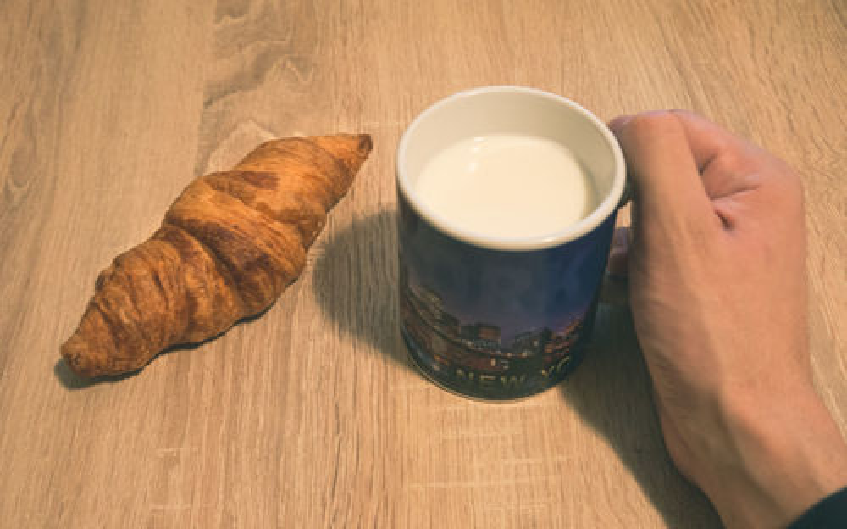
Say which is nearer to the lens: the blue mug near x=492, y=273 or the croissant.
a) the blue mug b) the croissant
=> a
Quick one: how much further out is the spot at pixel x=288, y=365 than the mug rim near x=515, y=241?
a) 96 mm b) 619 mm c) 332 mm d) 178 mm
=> a
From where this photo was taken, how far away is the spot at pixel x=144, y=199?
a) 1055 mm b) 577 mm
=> b
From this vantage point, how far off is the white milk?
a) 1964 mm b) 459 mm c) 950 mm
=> b
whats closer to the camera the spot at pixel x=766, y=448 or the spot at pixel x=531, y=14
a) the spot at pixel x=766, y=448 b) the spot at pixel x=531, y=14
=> a
